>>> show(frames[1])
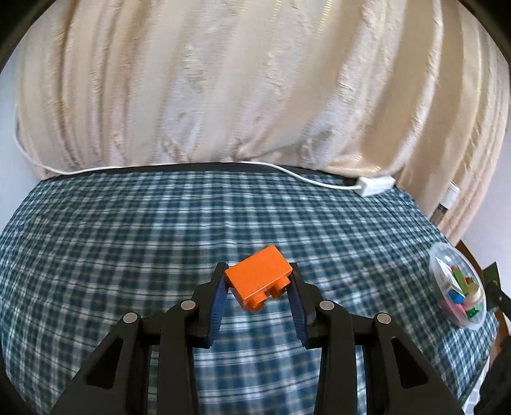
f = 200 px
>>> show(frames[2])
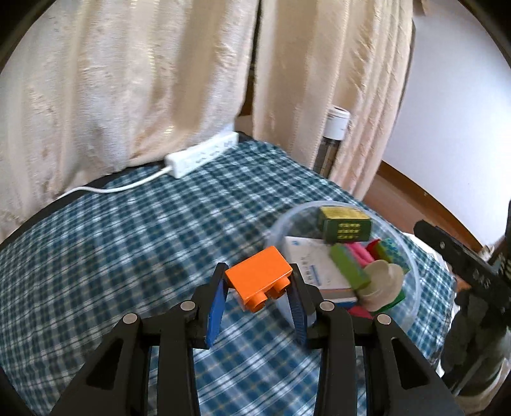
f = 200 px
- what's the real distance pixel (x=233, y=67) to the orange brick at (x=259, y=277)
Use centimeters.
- 34 cm
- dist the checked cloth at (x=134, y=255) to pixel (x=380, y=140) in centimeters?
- 147 cm
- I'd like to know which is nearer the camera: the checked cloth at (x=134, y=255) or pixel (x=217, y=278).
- Pixel (x=217, y=278)
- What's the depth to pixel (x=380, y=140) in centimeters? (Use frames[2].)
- 110 cm
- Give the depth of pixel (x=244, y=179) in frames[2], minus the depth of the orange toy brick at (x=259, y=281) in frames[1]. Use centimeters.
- 28 cm
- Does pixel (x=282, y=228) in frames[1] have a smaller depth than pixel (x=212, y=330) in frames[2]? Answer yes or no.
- No
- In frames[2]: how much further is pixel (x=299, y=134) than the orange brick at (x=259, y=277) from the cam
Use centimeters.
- 43 cm
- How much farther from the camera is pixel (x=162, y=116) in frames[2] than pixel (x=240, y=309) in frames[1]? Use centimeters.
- 16 cm
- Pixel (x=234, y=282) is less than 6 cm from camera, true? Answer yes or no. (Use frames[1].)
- No
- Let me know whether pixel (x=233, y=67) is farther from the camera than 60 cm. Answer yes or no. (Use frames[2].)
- No
